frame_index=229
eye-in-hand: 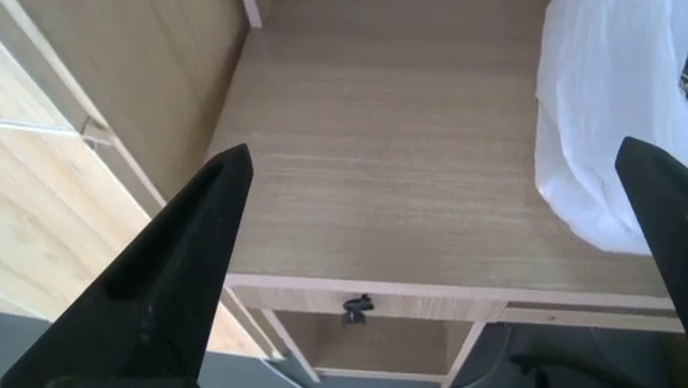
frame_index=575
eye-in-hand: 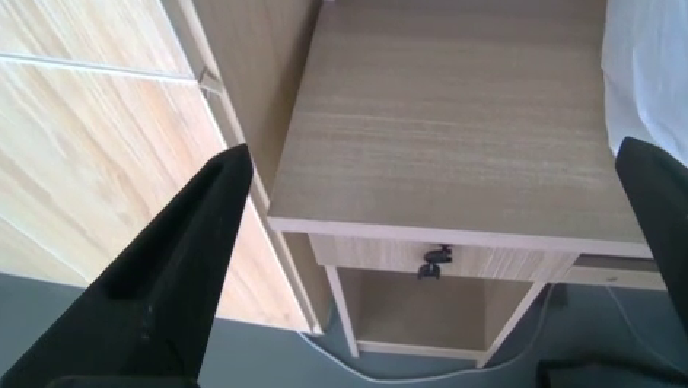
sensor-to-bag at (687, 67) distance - 14.8 inches
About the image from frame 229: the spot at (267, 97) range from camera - 20.4 inches
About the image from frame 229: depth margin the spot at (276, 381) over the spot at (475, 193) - 23.1 inches
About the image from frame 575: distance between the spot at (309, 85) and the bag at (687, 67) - 14.1 inches
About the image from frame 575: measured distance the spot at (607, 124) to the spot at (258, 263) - 19.9 inches
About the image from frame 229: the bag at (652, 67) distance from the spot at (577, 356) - 33.8 inches
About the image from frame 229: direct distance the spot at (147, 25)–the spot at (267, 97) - 5.5 inches
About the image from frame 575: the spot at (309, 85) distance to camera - 20.6 inches
